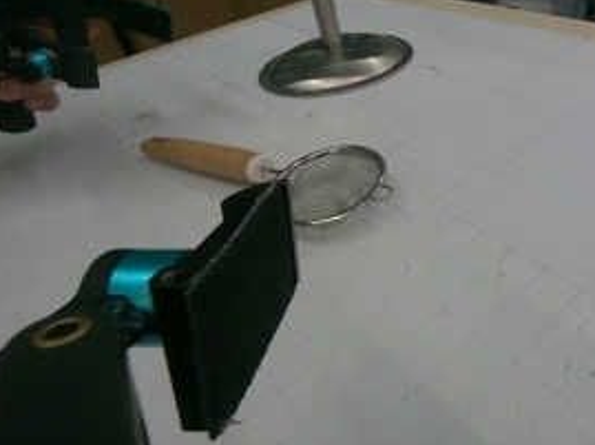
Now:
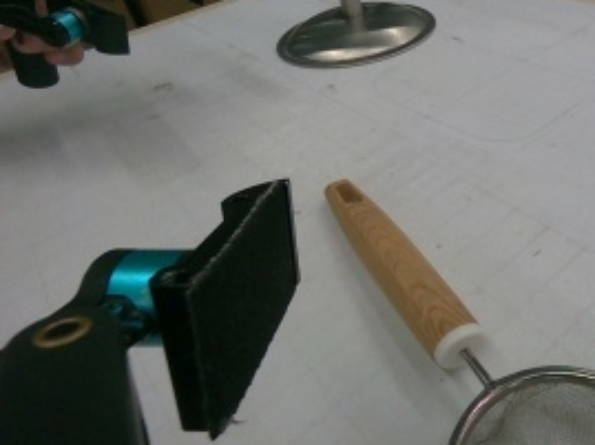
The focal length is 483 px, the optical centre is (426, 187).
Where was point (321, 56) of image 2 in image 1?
[302, 85]
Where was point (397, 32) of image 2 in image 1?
[376, 61]
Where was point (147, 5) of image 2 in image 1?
[134, 36]
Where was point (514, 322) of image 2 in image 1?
[477, 341]
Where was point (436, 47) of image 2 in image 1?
[413, 76]
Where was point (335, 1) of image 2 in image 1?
[315, 32]
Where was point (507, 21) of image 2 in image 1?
[482, 50]
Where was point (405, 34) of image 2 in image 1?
[384, 63]
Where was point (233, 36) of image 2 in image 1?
[216, 66]
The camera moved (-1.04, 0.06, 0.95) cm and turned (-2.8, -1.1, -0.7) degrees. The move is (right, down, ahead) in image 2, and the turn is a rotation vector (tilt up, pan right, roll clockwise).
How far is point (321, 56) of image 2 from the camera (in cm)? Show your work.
In image 1: (302, 85)
Lens distortion: small
Without the rotation = (302, 85) rotated by (2.8, 1.1, 0.7) degrees = (312, 59)
Shift in x = 312 − 321 = -9 px, too small to triangulate
Depth ≈ 40.6 cm
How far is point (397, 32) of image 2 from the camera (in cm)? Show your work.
In image 1: (376, 61)
Lens distortion: small
Without the rotation = (376, 61) rotated by (2.8, 1.1, 0.7) degrees = (386, 35)
Shift in x = 386 − 397 = -11 px
Pixels from centre = 386 − 426 = -40 px
Depth = (focal length × move right − pixels from centre × move ahead) ÷ shift = (483 × (-1.04) − (-40) × 0.95) ÷ (-11) = (-502.32 − (-38)) ÷ (-11) = -464.32 ÷ (-11) = 42.2 cm
